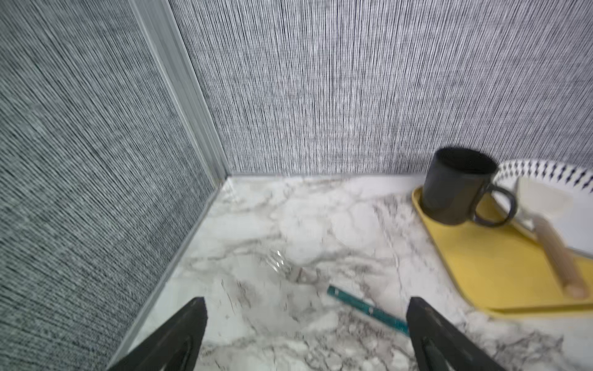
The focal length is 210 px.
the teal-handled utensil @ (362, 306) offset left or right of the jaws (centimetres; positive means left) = -7
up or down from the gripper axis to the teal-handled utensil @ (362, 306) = down
